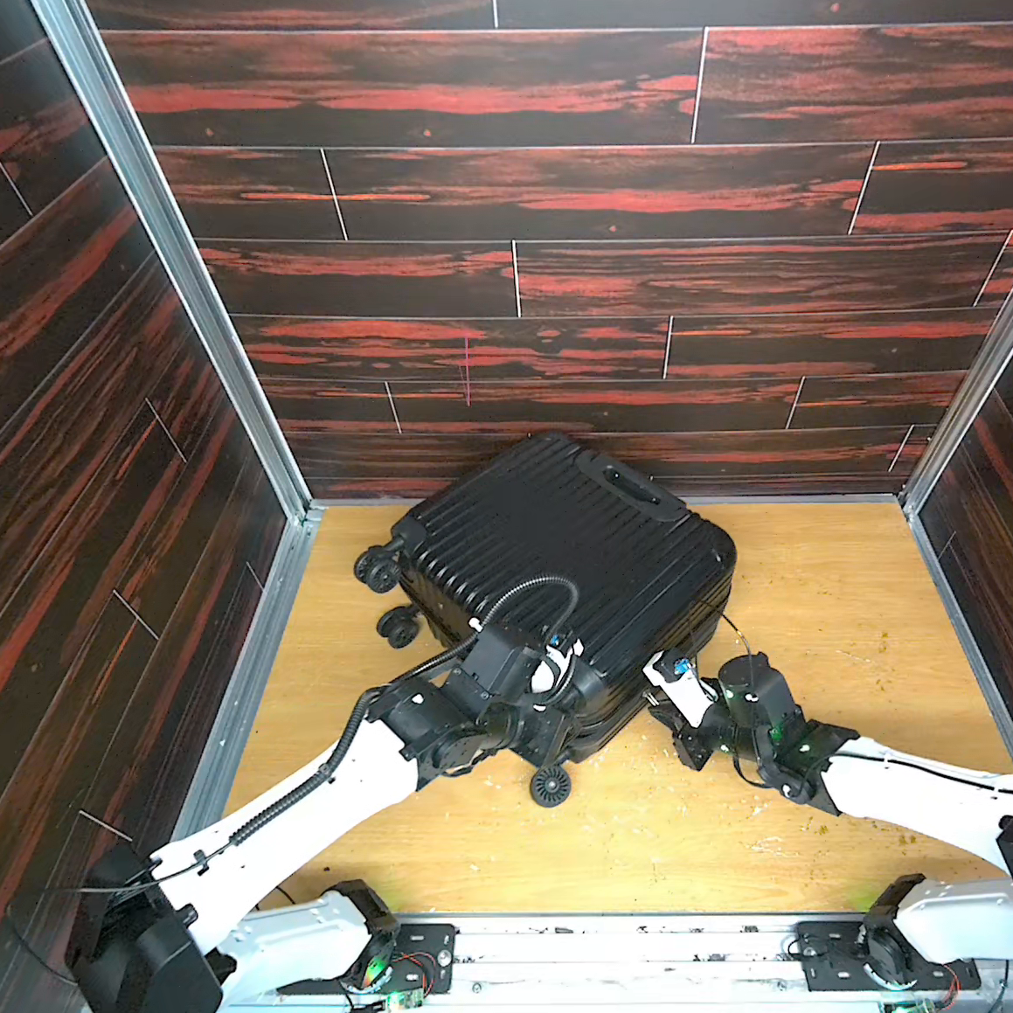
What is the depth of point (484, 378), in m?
1.037
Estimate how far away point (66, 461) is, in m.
0.702
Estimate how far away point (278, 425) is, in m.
1.123
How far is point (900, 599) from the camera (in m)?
1.090
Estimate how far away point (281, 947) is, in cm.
53.2
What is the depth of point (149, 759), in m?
0.835
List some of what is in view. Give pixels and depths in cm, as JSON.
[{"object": "silver aluminium front rail", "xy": [517, 973], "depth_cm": 74.6}]
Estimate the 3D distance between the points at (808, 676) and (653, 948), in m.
0.451
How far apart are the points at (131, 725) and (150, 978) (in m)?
0.528
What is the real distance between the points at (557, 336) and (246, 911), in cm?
81.2
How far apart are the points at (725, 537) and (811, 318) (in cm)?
36.0
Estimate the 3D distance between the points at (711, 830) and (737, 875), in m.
0.061
